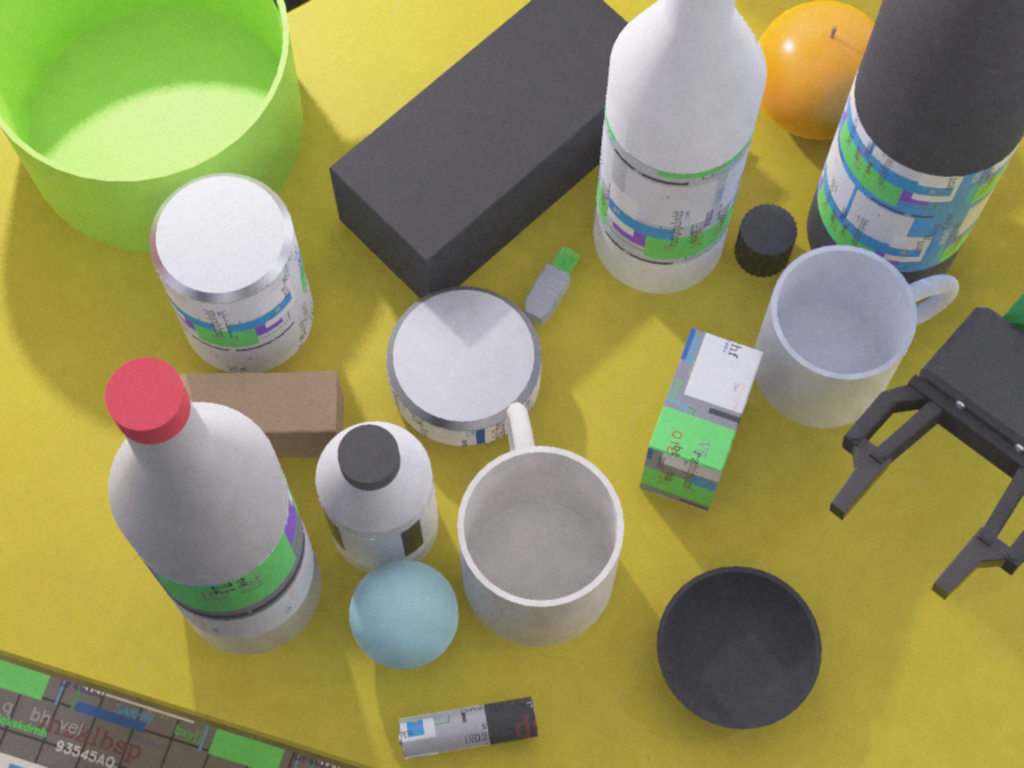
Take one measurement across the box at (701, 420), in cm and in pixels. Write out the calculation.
Physical span ≈ 3.9 cm
Endpoints: (663, 407), (735, 432)
Span in the image = √((735 − 663)² + (432 − 407)²) = 76 px
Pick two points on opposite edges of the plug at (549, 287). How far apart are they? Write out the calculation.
Physical span ≈ 4.8 cm
Endpoints: (531, 320), (571, 250)
Span in the image = √((571 − 531)² + (320 − 250)²) = 81 px
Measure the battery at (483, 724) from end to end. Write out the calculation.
Physical span ≈ 7.1 cm
Endpoints: (399, 739), (535, 716)
Span in the image = √((535 − 399)² + (739 − 716)²) = 138 px
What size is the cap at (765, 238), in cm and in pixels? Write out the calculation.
Physical span ≈ 4.2 cm
Endpoints: (753, 275), (776, 206)
Span in the image = √((776 − 753)² + (275 − 206)²) = 73 px
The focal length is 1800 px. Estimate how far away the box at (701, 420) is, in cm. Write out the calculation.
Distance from the camera = focal length × physical span / span in the image = 1800 × 3.9 / 76 = 92.4 cm
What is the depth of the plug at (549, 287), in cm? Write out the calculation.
Distance from the camera = focal length × physical span / span in the image = 1800 × 4.8 / 81 = 106.7 cm
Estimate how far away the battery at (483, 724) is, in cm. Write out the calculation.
Distance from the camera = focal length × physical span / span in the image = 1800 × 7.1 / 138 = 92.6 cm
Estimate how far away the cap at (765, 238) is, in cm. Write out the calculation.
Distance from the camera = focal length × physical span / span in the image = 1800 × 4.2 / 73 = 103.6 cm
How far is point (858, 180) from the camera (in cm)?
93.0
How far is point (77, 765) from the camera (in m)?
1.58
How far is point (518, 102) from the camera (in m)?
1.00
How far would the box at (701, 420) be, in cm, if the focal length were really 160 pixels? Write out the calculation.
Distance from the camera = focal length × physical span / span in the image = 160 × 3.9 / 76 = 8.2 cm
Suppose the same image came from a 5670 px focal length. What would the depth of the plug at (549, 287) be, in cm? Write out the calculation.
Distance from the camera = focal length × physical span / span in the image = 5670 × 4.8 / 81 = 336.0 cm
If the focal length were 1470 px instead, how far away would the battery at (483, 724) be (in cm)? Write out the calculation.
Distance from the camera = focal length × physical span / span in the image = 1470 × 7.1 / 138 = 75.6 cm
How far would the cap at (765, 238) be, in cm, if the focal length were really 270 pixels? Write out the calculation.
Distance from the camera = focal length × physical span / span in the image = 270 × 4.2 / 73 = 15.5 cm
